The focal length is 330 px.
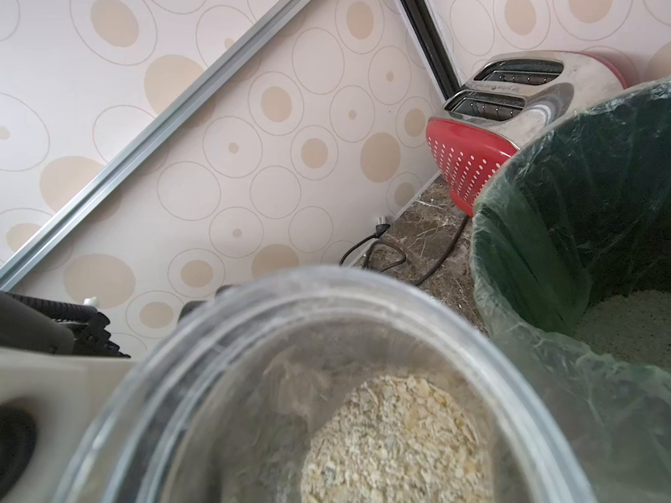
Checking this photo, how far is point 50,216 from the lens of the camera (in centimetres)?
59.1

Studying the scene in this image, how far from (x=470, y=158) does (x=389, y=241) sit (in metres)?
0.30

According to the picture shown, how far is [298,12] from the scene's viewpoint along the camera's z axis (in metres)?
0.61

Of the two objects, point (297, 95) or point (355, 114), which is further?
point (355, 114)

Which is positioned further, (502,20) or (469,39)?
(469,39)

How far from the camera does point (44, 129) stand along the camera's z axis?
0.55 meters

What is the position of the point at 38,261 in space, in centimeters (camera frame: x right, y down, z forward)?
(-49.3, 1.7, 61.2)

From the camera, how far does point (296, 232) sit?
0.75 meters

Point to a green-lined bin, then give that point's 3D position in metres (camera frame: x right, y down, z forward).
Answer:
(564, 223), at (0.209, -0.024, 0.278)

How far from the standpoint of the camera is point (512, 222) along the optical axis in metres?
0.25

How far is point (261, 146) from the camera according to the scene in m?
0.67

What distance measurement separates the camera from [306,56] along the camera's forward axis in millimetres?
637

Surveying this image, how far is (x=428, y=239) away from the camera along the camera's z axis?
0.64 meters

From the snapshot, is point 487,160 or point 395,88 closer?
point 487,160

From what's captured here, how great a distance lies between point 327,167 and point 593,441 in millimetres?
656

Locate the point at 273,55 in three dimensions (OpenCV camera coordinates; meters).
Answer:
(-0.108, -0.330, 0.619)

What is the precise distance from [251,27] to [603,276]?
628 millimetres

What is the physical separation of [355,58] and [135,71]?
0.38 m
